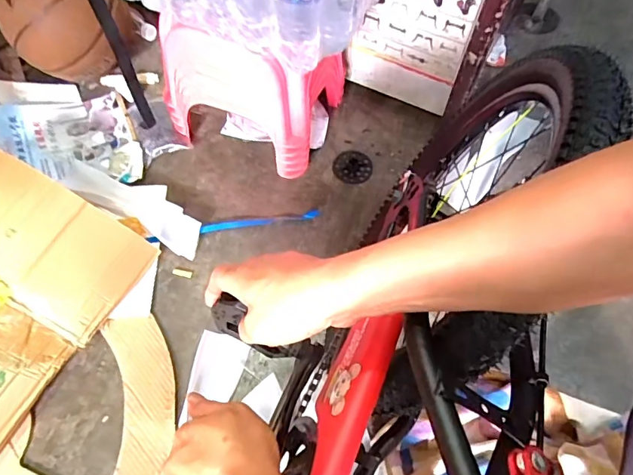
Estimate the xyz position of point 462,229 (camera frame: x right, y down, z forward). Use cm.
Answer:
(9.2, -0.5, 28.4)

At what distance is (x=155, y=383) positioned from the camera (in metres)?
0.69

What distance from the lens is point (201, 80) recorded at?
2.443 ft

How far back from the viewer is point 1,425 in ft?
2.05

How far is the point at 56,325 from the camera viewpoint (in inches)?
26.98

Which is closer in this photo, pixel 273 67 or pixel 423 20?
pixel 273 67

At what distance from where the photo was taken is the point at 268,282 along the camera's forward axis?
13.02 inches

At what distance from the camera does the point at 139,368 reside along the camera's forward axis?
0.70 metres

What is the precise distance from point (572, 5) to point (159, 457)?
4.326 feet

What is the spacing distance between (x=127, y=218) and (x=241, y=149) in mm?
254

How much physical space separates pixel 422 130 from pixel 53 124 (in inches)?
29.22

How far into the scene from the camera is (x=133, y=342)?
0.72 meters

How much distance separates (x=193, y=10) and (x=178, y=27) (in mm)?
51

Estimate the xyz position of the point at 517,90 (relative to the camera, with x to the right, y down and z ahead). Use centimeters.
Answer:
(23.5, -17.1, 52.6)

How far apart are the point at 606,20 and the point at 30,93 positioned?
4.390 feet

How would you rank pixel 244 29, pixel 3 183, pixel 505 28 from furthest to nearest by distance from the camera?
pixel 505 28 > pixel 3 183 > pixel 244 29

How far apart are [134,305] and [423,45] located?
672 mm

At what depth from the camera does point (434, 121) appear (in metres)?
0.94

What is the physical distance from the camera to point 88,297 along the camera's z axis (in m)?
0.71

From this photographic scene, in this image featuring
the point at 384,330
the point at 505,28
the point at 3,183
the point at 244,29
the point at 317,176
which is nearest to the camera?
the point at 384,330

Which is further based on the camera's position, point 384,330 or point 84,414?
point 84,414

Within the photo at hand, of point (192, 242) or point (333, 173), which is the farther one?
point (333, 173)

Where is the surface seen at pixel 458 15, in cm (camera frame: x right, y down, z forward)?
(23.2, -36.2, 73.7)
